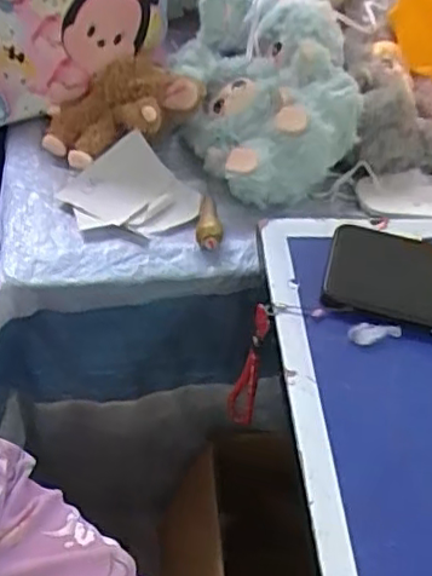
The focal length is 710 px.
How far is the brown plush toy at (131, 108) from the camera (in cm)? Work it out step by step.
Endpoints: (51, 154), (181, 74)
Actual span ≈ 13.2 cm
Apparent span = √((181 - 51)² + (154 - 74)²) = 153 px
Depth = focal length × actual span / apparent span = 710 × 13.2 / 153 = 61.3 cm
